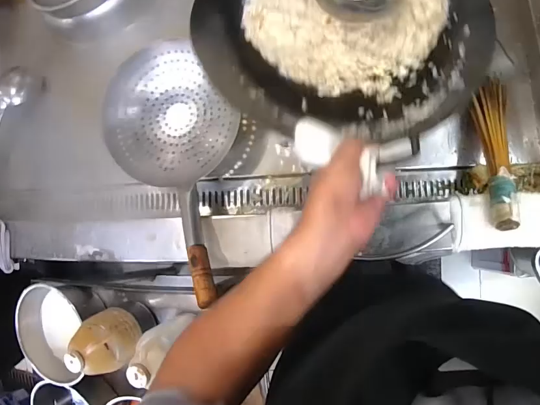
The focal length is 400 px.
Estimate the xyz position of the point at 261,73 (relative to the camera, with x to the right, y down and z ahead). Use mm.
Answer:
(-17, -187, 569)

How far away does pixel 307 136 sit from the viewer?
0.423 metres

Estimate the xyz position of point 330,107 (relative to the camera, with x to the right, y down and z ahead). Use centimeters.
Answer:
(8.3, -13.5, 55.1)

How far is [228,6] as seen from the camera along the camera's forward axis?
55.8 cm

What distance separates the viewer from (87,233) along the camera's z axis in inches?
28.45

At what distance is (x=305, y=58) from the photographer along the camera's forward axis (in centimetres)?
58.1

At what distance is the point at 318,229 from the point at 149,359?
0.977 feet

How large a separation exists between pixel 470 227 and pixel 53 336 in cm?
82.4

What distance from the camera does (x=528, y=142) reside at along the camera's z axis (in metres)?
0.690

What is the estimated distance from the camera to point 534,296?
1.249 metres

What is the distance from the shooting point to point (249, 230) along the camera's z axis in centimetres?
66.5

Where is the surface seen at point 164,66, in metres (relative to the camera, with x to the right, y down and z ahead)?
(-0.207, -0.245, 0.700)

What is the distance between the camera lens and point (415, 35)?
55.4 centimetres

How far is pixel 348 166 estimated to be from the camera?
14.86 inches
